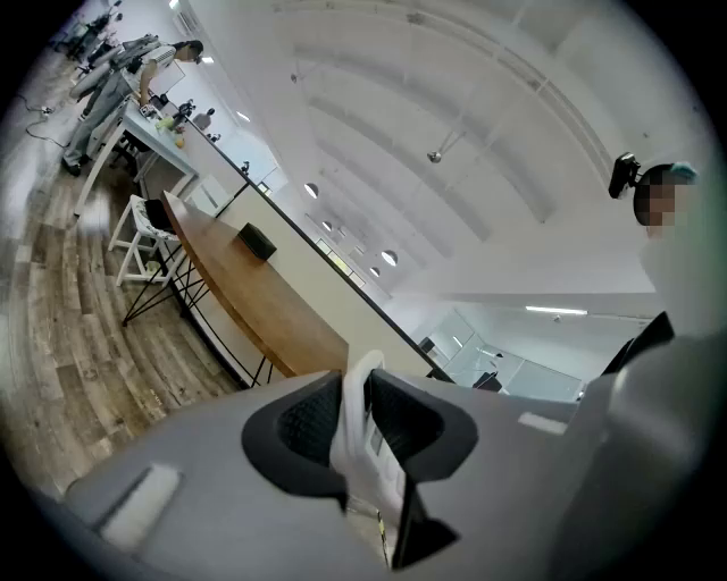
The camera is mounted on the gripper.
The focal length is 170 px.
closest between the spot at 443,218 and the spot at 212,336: The spot at 212,336
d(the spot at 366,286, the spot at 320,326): 5.48 m
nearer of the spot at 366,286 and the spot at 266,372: The spot at 266,372
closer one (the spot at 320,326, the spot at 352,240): The spot at 320,326
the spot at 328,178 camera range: 4.93 m
